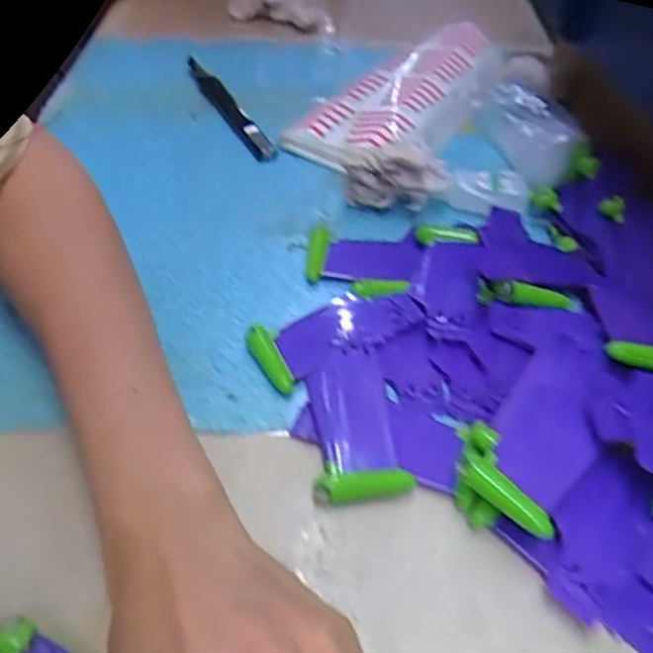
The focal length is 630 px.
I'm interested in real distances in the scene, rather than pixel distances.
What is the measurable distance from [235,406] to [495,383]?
5.05 inches

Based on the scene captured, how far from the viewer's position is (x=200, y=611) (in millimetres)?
196

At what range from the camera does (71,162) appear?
338 millimetres

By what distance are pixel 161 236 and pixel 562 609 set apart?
0.29m

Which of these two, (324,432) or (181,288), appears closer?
(324,432)

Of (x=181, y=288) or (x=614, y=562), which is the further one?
(x=181, y=288)

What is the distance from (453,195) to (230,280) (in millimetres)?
160

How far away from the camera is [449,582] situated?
254mm

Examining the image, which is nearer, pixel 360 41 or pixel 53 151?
pixel 53 151

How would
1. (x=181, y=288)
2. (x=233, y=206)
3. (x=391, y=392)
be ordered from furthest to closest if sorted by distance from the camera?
(x=233, y=206), (x=181, y=288), (x=391, y=392)

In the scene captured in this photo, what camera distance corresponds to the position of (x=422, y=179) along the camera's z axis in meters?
0.39

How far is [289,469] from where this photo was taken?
28.3 centimetres

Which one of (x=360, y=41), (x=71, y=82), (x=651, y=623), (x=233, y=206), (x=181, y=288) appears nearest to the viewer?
(x=651, y=623)

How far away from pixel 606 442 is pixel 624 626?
71mm

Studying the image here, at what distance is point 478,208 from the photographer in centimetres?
40.8

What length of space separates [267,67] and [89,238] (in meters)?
0.29

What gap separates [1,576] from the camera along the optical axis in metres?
0.25

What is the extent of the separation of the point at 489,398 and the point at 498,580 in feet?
0.28

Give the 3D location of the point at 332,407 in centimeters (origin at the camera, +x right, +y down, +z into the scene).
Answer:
(0.3, 3.9, 30.0)

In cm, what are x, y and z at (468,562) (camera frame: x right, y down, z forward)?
(5.9, 9.8, 26.1)

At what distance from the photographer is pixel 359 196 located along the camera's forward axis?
399 mm

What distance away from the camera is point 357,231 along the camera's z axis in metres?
0.40

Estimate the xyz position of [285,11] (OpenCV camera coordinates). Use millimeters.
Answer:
(-37, -288, 571)
